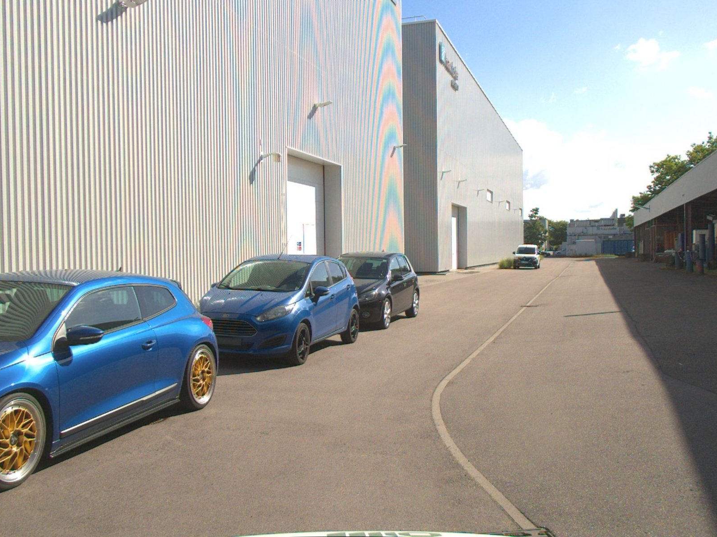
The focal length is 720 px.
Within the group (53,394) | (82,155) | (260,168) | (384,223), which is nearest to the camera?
(53,394)

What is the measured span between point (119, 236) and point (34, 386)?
911 centimetres

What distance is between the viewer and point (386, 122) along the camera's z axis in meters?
32.4

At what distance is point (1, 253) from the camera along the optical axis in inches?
430

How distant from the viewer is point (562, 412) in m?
6.83

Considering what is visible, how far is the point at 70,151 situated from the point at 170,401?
23.7ft

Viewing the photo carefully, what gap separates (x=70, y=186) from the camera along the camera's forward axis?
1237 cm

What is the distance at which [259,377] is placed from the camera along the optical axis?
9.03 metres

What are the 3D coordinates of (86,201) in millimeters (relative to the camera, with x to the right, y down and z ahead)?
(-4846, -1148, 12801)

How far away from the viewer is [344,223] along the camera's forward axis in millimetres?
26565

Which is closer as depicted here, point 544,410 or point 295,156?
point 544,410

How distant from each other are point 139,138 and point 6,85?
11.4 ft

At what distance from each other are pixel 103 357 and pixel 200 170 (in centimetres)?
1149

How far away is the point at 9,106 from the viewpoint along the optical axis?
11049mm

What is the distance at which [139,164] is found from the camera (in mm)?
14395

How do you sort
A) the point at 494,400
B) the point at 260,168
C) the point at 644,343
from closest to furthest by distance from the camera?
the point at 494,400, the point at 644,343, the point at 260,168

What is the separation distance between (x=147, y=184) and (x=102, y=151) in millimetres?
1497

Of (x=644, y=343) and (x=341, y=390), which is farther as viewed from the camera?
(x=644, y=343)

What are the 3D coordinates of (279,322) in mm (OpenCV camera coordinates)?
(-1053, 686, 9640)

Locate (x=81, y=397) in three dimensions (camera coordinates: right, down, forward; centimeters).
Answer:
(-206, 91, 536)

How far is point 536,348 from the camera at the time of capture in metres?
11.5

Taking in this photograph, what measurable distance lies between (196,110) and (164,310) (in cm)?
1061

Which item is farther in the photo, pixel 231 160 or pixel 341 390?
pixel 231 160
